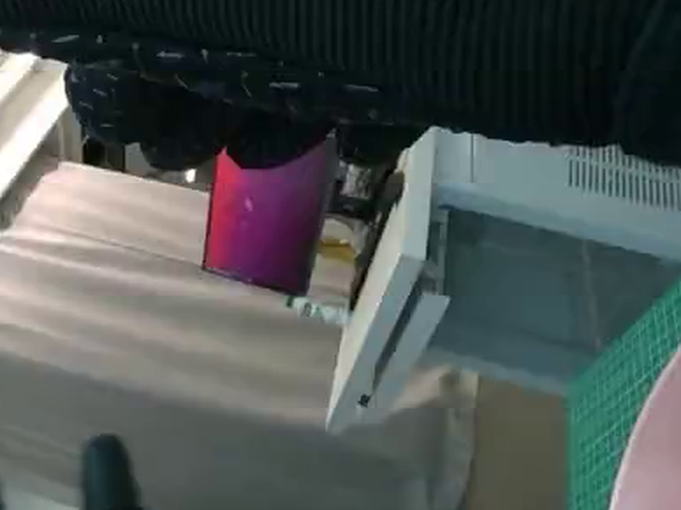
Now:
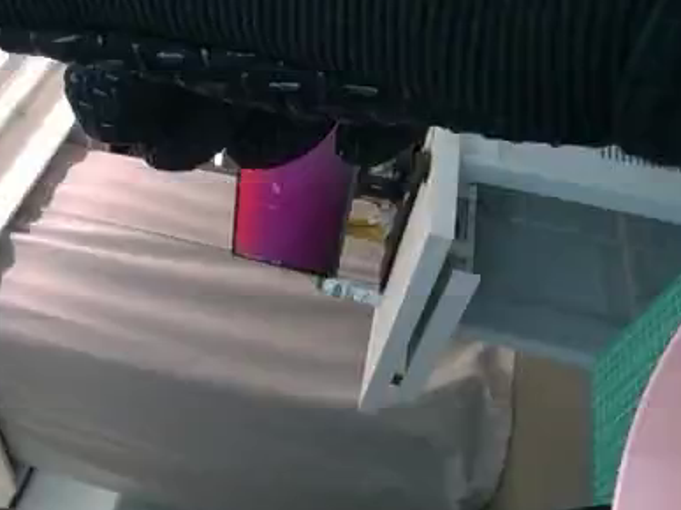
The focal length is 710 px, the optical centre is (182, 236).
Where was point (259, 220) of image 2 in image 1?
[231, 236]
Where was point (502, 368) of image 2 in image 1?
[466, 392]
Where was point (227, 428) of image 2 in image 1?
[192, 445]
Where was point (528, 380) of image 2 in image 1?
[489, 405]
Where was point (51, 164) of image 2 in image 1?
[23, 173]
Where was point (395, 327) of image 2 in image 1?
[364, 348]
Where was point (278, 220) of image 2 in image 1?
[250, 237]
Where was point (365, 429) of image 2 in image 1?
[329, 450]
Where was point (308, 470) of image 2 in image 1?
[272, 490]
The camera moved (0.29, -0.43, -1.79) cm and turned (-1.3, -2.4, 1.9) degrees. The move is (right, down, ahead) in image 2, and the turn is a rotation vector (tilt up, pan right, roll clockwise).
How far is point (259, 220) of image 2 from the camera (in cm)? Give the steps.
Same point in image 1: (231, 236)
Lens distortion: small
Without the rotation = (231, 236) rotated by (1.3, 2.4, -1.9) degrees = (261, 218)
Parallax in x = 261 - 259 = 2 px, too small to triangulate
Estimated depth ≈ 220.3 cm
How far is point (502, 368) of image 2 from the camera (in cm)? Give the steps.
Same point in image 1: (466, 392)
Lens distortion: small
Without the rotation = (466, 392) rotated by (1.3, 2.4, -1.9) degrees = (505, 368)
Parallax in x = 505 - 502 = 3 px, too small to triangulate
Estimated depth ≈ 316.5 cm
